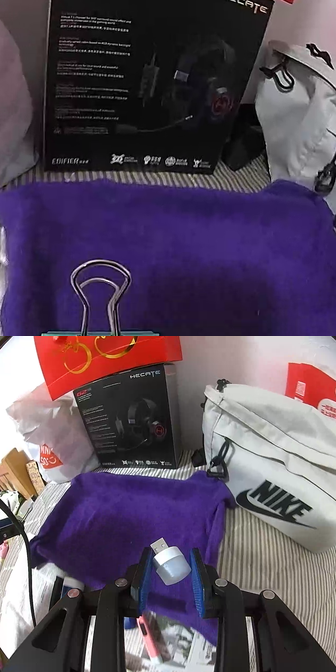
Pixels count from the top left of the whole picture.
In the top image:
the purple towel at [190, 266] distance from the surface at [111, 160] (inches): 5.9
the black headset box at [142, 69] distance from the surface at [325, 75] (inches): 7.9
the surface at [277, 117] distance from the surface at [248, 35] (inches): 5.1
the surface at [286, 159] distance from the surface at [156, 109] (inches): 6.9
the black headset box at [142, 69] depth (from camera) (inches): 12.2
